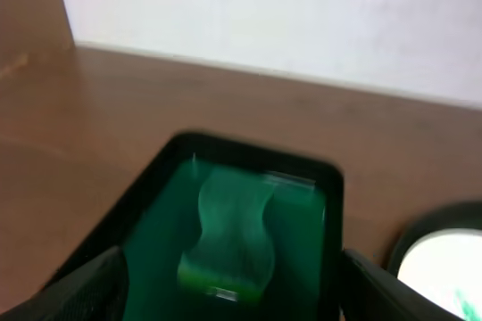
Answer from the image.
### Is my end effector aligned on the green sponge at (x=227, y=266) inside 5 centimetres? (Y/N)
N

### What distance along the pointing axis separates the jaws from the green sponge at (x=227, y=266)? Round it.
9 centimetres

